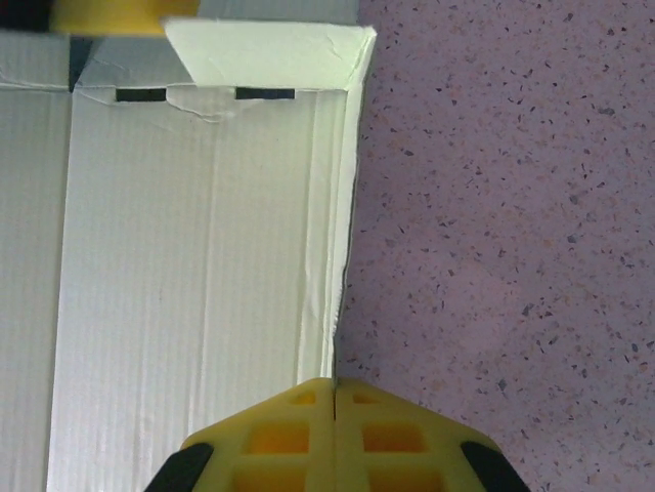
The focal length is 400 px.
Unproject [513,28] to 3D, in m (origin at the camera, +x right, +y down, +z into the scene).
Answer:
(0.083, -0.100, 0.179)

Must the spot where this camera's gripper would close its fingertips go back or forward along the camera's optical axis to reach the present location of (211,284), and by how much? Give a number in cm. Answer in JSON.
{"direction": "forward", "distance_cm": 6.2}

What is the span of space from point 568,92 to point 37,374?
248mm

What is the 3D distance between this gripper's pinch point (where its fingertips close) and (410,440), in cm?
2.5

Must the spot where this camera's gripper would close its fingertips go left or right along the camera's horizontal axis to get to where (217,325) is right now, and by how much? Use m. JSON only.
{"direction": "left", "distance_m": 0.044}

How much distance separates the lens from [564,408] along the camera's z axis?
16.0cm

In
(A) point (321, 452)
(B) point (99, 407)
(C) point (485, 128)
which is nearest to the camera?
(A) point (321, 452)

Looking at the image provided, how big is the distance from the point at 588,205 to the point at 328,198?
11.3 centimetres

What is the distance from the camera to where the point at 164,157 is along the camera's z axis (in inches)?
6.16

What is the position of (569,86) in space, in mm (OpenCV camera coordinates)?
(108, -73, 177)

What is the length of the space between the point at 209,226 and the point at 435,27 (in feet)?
0.432

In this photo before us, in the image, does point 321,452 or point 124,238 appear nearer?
point 321,452

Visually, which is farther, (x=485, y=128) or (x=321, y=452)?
(x=485, y=128)

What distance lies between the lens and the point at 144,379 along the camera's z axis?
0.150 m

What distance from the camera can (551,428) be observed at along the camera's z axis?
15.9 centimetres

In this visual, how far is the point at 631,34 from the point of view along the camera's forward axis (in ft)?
0.597

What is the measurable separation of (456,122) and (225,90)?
97 millimetres

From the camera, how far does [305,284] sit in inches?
6.24

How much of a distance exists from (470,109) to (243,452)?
0.533 ft

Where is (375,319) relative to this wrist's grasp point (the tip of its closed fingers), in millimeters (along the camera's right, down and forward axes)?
(17, -7, 67)

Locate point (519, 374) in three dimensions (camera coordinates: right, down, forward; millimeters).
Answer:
(77, 50, 161)

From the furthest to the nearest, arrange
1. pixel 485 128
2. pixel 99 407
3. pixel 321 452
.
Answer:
pixel 485 128, pixel 99 407, pixel 321 452

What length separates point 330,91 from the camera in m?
0.161

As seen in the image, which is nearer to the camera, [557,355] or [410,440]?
[410,440]

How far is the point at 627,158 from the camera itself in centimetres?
17.5

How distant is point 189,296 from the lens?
6.06 inches

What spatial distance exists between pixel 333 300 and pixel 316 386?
0.075 m
